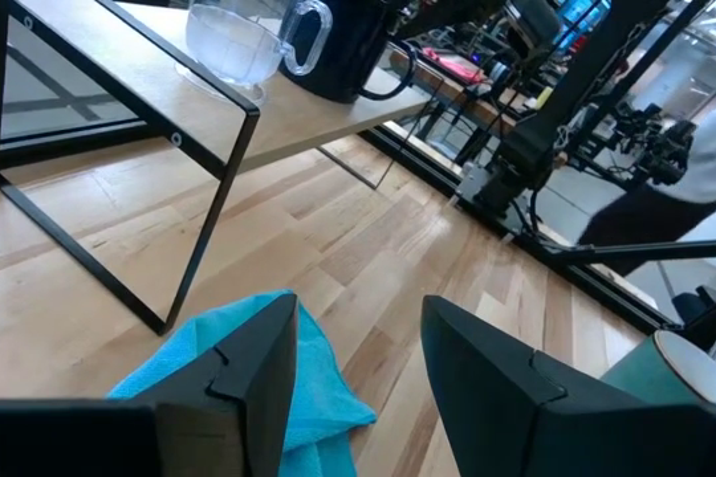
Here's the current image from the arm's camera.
Relative to the gripper, the handle at (300, 70) is on the left.
The alignment correction needed for the teal cloth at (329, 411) in the gripper's frame is 0.010 m left and 0.162 m down.
As shown by the wrist cam, the gripper reaches the handle at (300, 70) in aim by moving up.
